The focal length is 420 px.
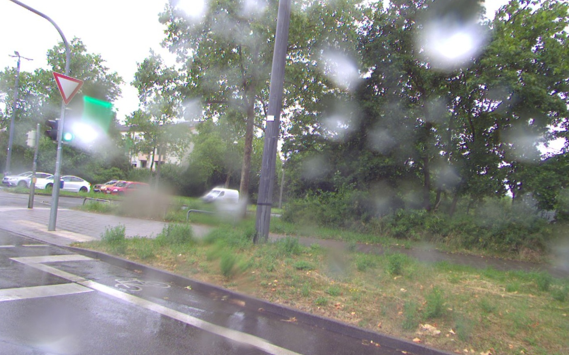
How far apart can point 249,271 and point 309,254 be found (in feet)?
7.03

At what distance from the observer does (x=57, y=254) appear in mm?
7980

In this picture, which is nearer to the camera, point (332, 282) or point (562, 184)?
point (332, 282)

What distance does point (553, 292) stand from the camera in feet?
22.8

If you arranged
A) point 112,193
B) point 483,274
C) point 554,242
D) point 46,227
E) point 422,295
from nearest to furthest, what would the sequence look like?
point 422,295 → point 483,274 → point 46,227 → point 554,242 → point 112,193

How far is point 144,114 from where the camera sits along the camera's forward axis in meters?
49.7

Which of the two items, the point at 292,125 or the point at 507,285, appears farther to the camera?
the point at 292,125

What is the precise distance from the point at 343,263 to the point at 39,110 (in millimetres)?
46063

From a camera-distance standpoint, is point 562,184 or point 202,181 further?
point 202,181

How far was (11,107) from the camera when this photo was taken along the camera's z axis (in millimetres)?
38748

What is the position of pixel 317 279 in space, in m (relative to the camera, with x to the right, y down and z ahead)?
(0.57, 1.71, 7.13)

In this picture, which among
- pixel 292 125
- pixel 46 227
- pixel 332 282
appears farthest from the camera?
pixel 292 125

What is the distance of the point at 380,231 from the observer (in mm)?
16179

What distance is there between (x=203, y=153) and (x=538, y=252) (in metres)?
52.8

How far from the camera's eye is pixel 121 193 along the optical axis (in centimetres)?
3698

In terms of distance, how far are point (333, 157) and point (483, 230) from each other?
66.0ft

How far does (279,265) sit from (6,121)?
43822 mm

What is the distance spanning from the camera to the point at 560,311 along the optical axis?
6.21 metres

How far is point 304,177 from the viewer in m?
30.2

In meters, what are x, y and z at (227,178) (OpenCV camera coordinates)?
(-10.72, 0.19, 77.64)

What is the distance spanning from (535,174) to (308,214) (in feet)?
32.7

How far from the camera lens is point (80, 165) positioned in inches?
2365

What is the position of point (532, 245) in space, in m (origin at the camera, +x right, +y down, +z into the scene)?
(7.78, 2.08, 13.05)
